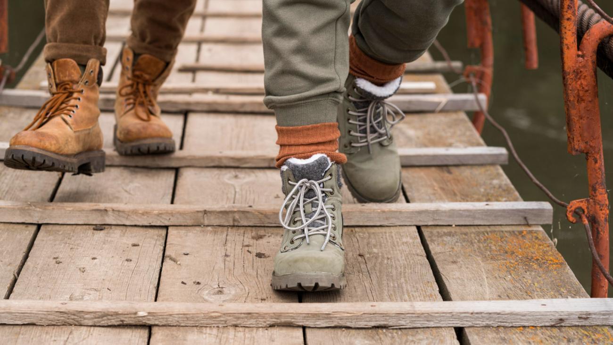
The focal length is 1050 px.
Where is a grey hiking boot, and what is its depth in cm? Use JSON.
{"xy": [310, 228], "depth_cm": 159.1}
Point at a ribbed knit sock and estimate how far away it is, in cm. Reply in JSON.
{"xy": [308, 142], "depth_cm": 158.0}
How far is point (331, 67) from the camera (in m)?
1.567
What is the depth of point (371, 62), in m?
1.780
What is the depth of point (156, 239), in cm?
170.6
